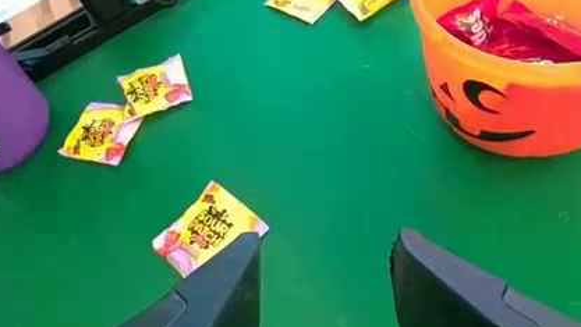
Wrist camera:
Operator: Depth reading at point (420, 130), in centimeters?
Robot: 41.1 cm
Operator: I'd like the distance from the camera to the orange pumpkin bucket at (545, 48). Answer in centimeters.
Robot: 36.3 cm
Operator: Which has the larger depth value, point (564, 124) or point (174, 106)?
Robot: point (174, 106)
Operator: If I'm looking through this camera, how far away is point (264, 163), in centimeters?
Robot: 43.4 cm
